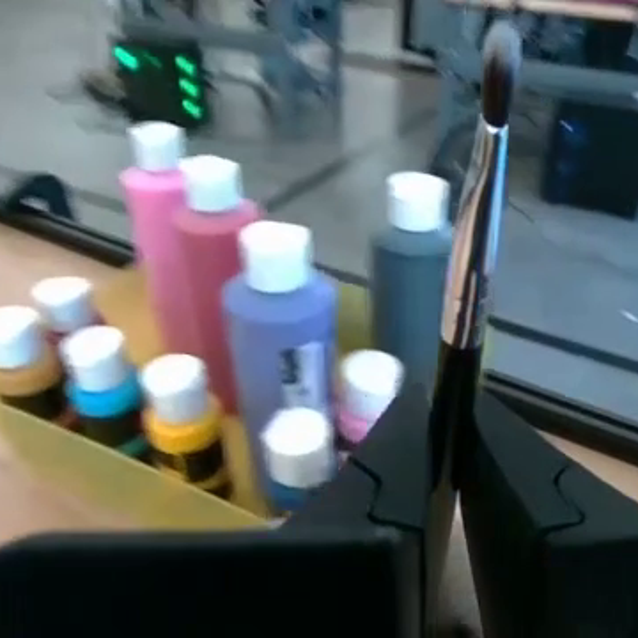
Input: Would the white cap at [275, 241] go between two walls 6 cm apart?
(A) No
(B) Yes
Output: B
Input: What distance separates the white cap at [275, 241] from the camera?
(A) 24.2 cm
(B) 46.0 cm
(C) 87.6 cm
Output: A
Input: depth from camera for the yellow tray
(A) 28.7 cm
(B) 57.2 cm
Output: A
